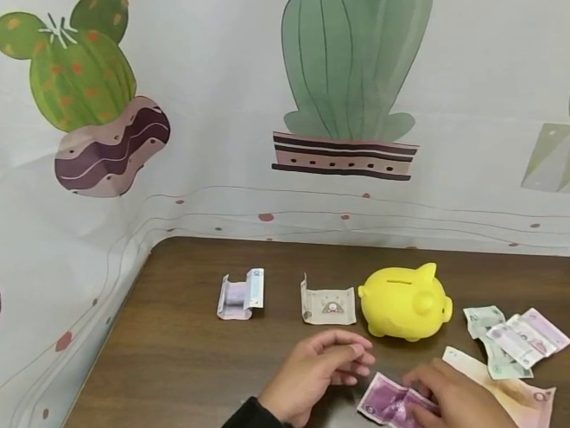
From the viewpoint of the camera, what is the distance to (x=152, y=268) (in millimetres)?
711

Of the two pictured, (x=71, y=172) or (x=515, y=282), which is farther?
(x=515, y=282)

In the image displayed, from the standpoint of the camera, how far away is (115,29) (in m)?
0.414

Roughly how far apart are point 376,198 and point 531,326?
285mm

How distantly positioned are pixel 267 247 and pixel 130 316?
0.247 m

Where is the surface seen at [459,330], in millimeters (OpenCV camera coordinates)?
(245, 182, 587)

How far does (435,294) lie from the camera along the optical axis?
1.727ft

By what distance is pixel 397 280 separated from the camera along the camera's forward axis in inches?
21.51

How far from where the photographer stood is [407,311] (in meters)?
0.523

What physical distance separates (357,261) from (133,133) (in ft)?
1.353

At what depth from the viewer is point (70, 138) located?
0.459 m

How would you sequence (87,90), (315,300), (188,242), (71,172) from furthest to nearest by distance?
(188,242), (315,300), (71,172), (87,90)

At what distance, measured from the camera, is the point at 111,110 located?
452 mm

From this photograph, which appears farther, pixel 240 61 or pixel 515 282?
pixel 515 282

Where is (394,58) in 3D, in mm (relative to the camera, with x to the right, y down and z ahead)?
(116, -184, 428)

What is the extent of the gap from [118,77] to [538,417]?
0.646 metres

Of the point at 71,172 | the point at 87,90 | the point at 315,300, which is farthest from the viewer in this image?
the point at 315,300

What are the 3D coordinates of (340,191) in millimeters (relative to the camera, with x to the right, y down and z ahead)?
(81, -37, 603)

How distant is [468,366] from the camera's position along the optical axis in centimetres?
54.3

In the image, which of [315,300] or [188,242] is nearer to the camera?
[315,300]

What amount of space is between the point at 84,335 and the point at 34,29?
41.0 centimetres

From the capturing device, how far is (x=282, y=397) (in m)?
0.428

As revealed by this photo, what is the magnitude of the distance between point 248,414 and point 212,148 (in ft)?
1.173
